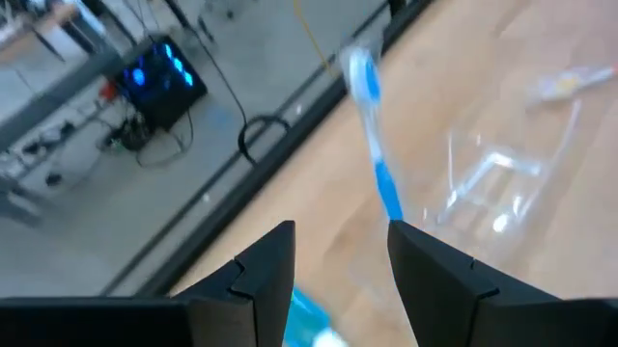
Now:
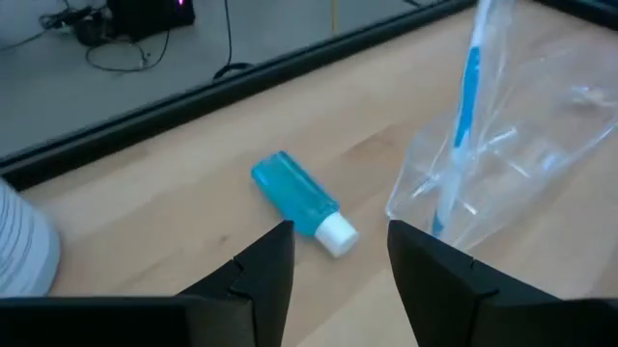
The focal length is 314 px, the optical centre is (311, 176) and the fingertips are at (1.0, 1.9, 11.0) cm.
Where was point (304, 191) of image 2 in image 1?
[302, 314]
